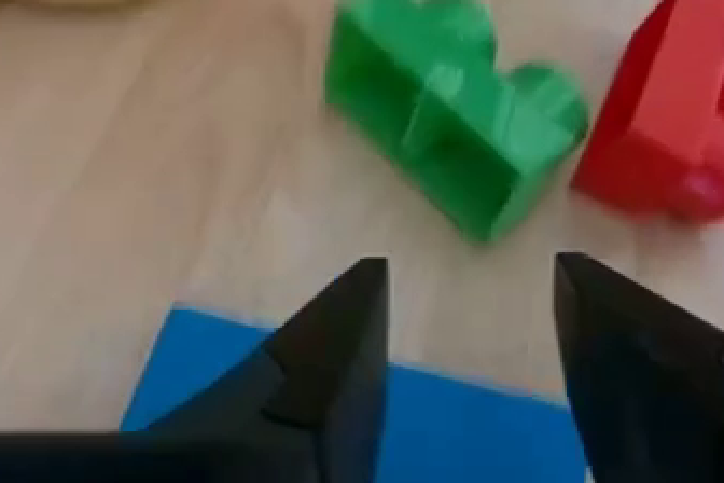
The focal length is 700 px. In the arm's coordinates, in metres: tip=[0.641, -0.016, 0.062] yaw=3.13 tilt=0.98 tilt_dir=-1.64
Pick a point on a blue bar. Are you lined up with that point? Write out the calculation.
Blue bar: pixel (436, 434)
Going straight down, the gripper lands at: (432, 373)
Error right in the picture: about 0.001 m
Error up in the picture: about -0.012 m
Picture right, in the arm's axes = (cos(yaw), sin(yaw)) = (cos(3.13), sin(3.13)) = (-1.000, 0.012)
Picture up, in the arm's axes = (-sin(yaw), cos(yaw)) = (-0.012, -1.000)
Move = error right * picture right + error up * picture up = 0.001 * (-1.000, 0.012) + (-0.012) * (-0.012, -1.000) = (-0.001, 0.012) m
Target = tip + move = (0.641, -0.016) + (-0.001, 0.012) = (0.640, -0.004) m
Distance to move = sqrt((-0.001)^2 + 0.012^2) = 0.012 m
Lined up (within 0.02 m)? 0.012 < 0.02, so yes
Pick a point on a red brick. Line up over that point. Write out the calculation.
Red brick: pixel (686, 100)
Going straight down, the gripper lands at: (432, 373)
Error right in the picture: about 0.059 m
Error up in the picture: about 0.061 m
Picture right, in the arm's axes = (cos(yaw), sin(yaw)) = (cos(3.13), sin(3.13)) = (-1.000, 0.012)
Picture up, in the arm's axes = (-sin(yaw), cos(yaw)) = (-0.012, -1.000)
Move = error right * picture right + error up * picture up = 0.059 * (-1.000, 0.012) + 0.061 * (-0.012, -1.000) = (-0.060, -0.060) m
Target = tip + move = (0.641, -0.016) + (-0.060, -0.060) = (0.581, -0.076) m
Distance to move = sqrt((-0.060)^2 + (-0.060)^2) = 0.085 m
Already lined up (within 0.02 m)? 0.085 >= 0.02, so no
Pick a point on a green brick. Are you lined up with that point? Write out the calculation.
Green brick: pixel (451, 100)
Going straight down, the gripper lands at: (432, 373)
Error right in the picture: about 0.003 m
Error up in the picture: about 0.055 m
Picture right, in the arm's axes = (cos(yaw), sin(yaw)) = (cos(3.13), sin(3.13)) = (-1.000, 0.012)
Picture up, in the arm's axes = (-sin(yaw), cos(yaw)) = (-0.012, -1.000)
Move = error right * picture right + error up * picture up = 0.003 * (-1.000, 0.012) + 0.055 * (-0.012, -1.000) = (-0.004, -0.055) m
Target = tip + move = (0.641, -0.016) + (-0.004, -0.055) = (0.637, -0.071) m
Distance to move = sqrt((-0.004)^2 + (-0.055)^2) = 0.055 m
Lined up (within 0.02 m)? 0.055 >= 0.02, so no
